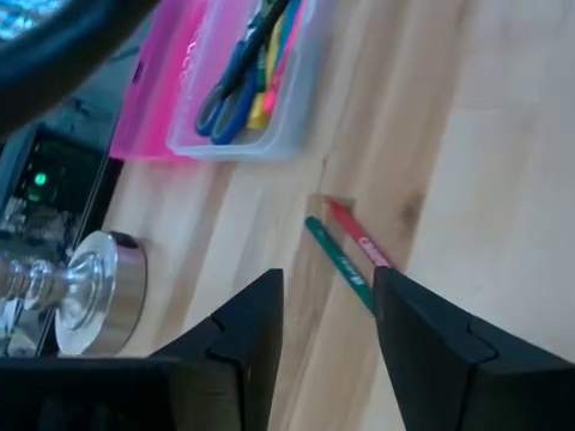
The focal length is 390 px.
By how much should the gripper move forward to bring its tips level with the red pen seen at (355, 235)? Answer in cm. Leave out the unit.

12.1

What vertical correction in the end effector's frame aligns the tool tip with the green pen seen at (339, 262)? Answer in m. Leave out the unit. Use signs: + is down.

+0.049

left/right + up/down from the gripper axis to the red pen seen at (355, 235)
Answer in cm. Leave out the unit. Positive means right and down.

(+2.6, +3.3)

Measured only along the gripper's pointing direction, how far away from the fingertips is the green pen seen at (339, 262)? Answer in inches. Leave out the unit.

4.5

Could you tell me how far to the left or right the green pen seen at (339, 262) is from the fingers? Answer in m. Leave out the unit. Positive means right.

+0.016

